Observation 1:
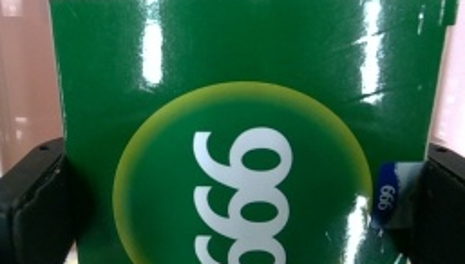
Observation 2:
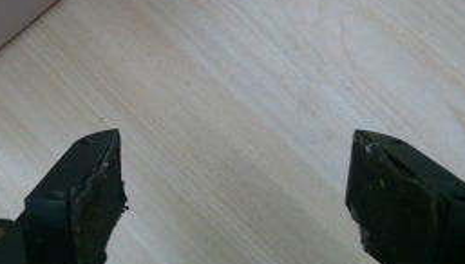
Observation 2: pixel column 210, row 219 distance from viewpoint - 18.0 centimetres.
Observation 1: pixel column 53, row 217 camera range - 7.2 centimetres.
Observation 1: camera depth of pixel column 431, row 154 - 8.3 centimetres.
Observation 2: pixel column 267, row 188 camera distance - 18.4 centimetres.
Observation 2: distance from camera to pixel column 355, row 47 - 19.9 centimetres.
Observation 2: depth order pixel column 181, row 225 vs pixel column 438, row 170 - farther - Pixel column 181, row 225.
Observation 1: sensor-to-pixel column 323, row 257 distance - 8.1 centimetres.
